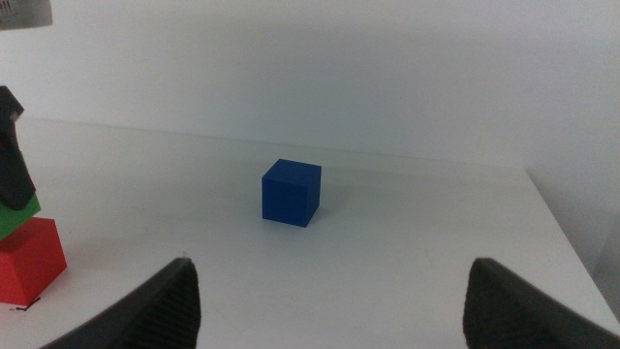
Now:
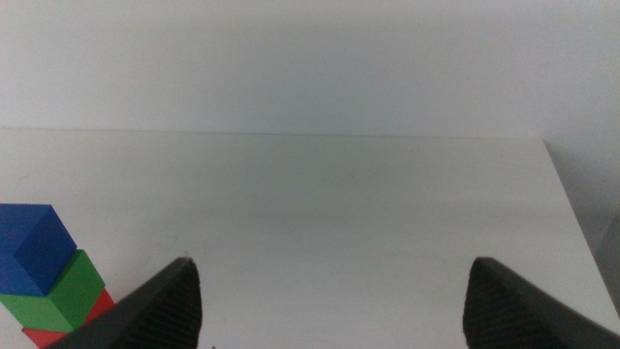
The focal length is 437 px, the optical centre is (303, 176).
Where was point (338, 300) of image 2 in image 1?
[309, 273]
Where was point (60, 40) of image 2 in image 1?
[61, 24]
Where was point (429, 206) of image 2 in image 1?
[411, 207]
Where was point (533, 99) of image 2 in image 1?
[515, 125]
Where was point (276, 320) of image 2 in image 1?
[239, 285]
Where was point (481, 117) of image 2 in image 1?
[465, 141]
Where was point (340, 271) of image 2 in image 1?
[314, 251]
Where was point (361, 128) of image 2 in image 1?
[346, 143]
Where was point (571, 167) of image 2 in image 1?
[551, 202]
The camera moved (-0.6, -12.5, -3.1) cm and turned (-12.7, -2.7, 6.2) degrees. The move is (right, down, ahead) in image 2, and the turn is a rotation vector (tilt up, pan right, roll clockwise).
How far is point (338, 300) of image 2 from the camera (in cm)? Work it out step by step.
Match in image 1: (309, 273)
Lens distortion: small
Corrected for the turn = (309, 273) rotated by (12.7, 2.7, -6.2) degrees = (334, 173)
Shift in y = 173 - 300 = -127 px
Pixels from centre = 173 - 176 = -3 px
Depth = (focal length × move down - pixels from centre × move ahead) / shift = (437 × (-12.5) - (-3) × (-3.1)) / (-127) = (-5462.5 - 9.3) / (-127) = -5471.8 / (-127) = 43.1 cm
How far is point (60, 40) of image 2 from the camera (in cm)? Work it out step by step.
Match in image 1: (61, 24)
Lens distortion: small
Corrected for the turn = (61, 24) rotated by (12.7, 2.7, -6.2) degrees = (43, -60)
Shift in y = -60 - 40 = -100 px
Pixels from centre = -60 - 176 = -236 px
Depth = (focal length × move down - pixels from centre × move ahead) / shift = (437 × (-12.5) - (-236) × (-3.1)) / (-100) = (-5462.5 - 731.6) / (-100) = -6194.1 / (-100) = 61.9 cm
